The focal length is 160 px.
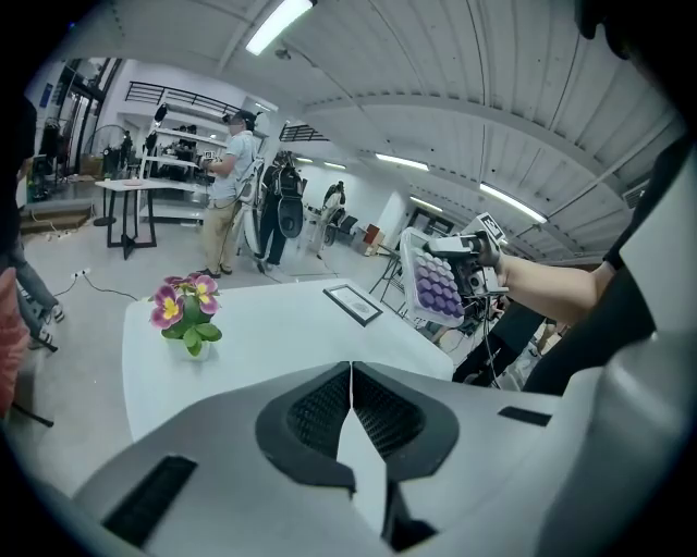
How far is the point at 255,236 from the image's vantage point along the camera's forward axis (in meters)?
1.86

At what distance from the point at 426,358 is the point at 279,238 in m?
1.98

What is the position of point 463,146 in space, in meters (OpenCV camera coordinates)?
(1.823, -2.116, 1.846)

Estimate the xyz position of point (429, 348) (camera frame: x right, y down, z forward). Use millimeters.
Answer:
(319, 269, 577)

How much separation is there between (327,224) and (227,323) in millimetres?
2982

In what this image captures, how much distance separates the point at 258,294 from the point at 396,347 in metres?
0.46

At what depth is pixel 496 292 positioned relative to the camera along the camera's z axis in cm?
24.8

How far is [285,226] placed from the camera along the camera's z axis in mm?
1735

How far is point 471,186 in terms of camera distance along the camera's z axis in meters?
2.68

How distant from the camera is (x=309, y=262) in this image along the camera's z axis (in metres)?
2.90

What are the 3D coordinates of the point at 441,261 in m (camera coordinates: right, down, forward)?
(0.148, -0.029, 0.239)

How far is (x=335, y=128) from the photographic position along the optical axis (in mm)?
3140

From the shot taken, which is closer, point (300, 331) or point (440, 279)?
point (440, 279)

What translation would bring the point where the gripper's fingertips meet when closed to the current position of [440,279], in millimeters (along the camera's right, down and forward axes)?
(123, -55, 105)

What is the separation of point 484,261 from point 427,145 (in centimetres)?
347.4

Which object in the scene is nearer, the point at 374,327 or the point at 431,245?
the point at 431,245

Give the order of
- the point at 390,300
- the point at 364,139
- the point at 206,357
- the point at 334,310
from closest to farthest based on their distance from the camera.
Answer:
the point at 206,357
the point at 334,310
the point at 390,300
the point at 364,139

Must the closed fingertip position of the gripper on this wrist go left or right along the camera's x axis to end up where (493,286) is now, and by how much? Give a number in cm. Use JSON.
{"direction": "right", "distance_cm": 26.5}

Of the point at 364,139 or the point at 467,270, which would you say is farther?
the point at 364,139

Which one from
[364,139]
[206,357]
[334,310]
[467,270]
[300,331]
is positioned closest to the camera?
[206,357]

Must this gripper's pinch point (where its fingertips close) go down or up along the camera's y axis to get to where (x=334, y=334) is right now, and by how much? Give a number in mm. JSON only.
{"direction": "down", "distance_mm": 100}

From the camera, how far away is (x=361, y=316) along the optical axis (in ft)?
1.84

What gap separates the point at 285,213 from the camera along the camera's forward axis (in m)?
1.69

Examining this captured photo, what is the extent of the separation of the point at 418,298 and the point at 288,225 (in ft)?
6.05

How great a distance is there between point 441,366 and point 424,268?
502 millimetres

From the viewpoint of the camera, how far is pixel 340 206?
2954 mm

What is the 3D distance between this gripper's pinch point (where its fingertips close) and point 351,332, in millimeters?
389
